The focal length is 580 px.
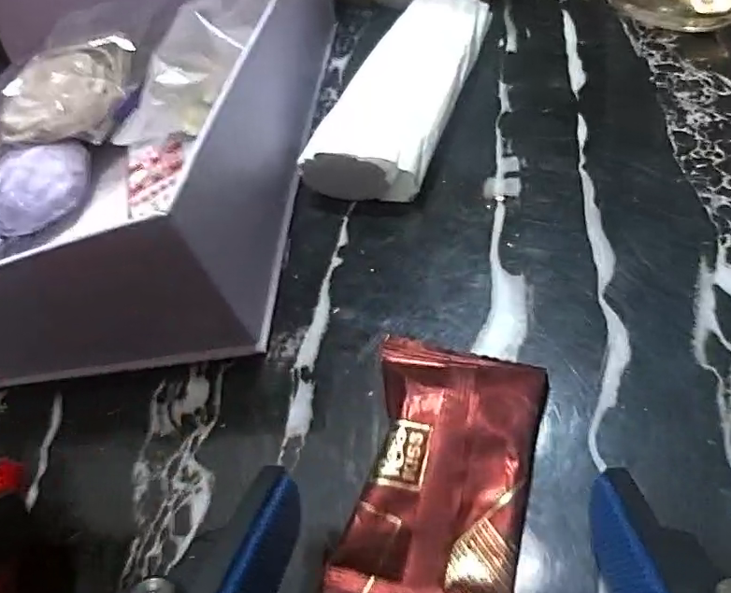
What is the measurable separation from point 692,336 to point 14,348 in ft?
0.712

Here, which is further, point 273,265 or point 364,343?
point 273,265

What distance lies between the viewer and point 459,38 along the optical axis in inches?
8.93

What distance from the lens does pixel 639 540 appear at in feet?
0.266

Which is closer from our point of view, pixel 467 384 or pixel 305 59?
pixel 467 384

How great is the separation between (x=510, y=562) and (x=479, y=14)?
232 millimetres

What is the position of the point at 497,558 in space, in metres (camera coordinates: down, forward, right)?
(0.055, 0.108, 0.026)

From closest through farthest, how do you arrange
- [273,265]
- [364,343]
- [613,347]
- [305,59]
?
[613,347] < [364,343] < [273,265] < [305,59]

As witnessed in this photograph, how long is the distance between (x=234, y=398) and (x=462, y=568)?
0.085 m

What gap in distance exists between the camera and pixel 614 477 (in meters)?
0.100

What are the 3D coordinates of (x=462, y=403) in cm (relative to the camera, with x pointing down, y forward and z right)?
(2.5, 13.1, 2.2)

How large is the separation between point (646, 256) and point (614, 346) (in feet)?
0.110

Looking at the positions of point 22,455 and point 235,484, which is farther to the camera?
point 22,455

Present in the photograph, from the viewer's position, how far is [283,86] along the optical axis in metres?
0.209

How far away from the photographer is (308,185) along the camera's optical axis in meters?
0.215

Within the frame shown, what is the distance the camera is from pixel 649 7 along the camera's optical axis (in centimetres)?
22.5

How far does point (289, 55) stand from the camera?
0.217 metres

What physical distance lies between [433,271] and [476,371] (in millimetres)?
45

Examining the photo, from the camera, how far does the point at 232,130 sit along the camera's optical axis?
0.165 meters

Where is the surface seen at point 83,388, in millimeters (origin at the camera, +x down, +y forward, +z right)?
(31, 186, -101)

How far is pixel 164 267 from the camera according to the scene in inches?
5.68

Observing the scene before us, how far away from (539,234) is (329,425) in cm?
8.4

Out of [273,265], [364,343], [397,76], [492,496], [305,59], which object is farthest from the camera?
[305,59]
